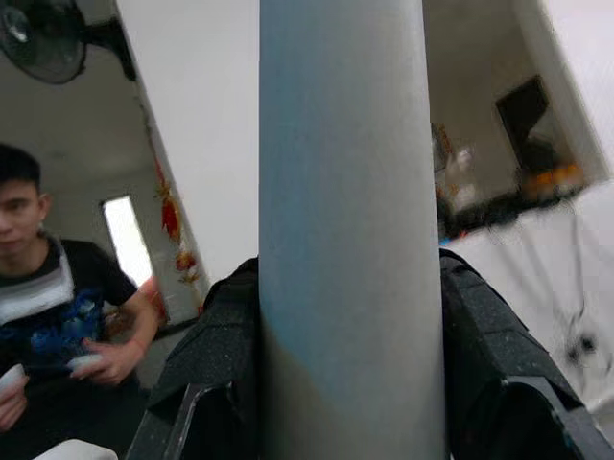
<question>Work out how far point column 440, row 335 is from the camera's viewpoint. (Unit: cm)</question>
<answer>7.2 cm</answer>
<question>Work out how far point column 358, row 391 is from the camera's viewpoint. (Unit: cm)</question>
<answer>6.5 cm</answer>
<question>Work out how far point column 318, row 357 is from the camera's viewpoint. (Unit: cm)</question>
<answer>6.6 cm</answer>
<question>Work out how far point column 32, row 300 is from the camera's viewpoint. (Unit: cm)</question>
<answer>94.5 cm</answer>
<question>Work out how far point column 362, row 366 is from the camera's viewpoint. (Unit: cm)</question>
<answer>6.5 cm</answer>
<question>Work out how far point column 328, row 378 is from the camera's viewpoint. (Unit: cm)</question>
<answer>6.5 cm</answer>
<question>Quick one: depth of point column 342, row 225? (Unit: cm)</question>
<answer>6.6 cm</answer>
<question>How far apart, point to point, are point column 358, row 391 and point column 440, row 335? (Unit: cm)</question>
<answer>1.9 cm</answer>
